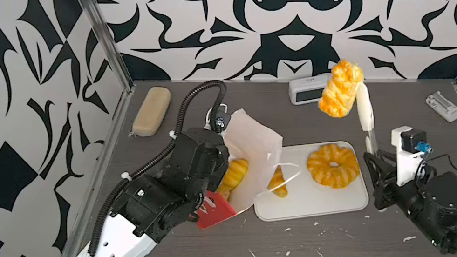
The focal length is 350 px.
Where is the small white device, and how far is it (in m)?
(437, 101), 1.162 m
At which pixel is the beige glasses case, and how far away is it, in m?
(154, 104), 1.118 m
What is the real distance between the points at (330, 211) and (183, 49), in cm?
69.1
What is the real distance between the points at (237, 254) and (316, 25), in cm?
70.6
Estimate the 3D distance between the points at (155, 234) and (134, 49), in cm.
85.9
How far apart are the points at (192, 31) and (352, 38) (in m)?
0.52
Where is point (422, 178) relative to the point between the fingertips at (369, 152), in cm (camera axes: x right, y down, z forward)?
7.4, 3.7, -6.5
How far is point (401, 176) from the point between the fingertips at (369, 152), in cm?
11.1
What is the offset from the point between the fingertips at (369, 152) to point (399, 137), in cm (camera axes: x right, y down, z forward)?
1.8, -3.6, -11.4
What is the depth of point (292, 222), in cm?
90.3
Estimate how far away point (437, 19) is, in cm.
108.8
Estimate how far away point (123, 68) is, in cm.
120.9
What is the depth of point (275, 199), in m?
0.95
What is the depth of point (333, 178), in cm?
95.6
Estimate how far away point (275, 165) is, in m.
0.76
